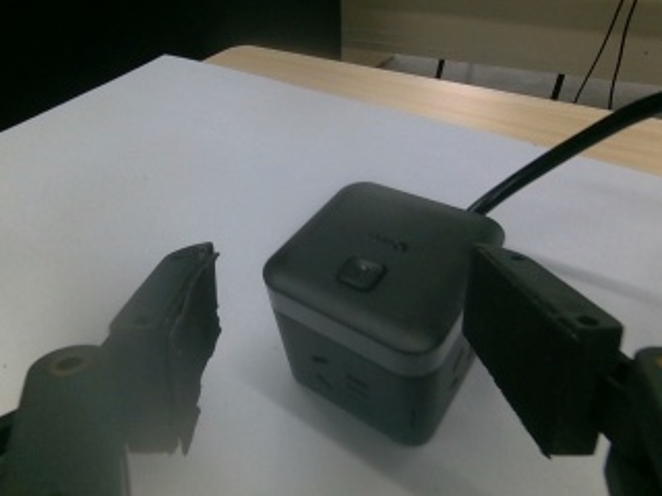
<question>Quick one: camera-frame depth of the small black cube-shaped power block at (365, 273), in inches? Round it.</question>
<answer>5 inches</answer>
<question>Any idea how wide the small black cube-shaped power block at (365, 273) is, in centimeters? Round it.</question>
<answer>6 centimeters</answer>
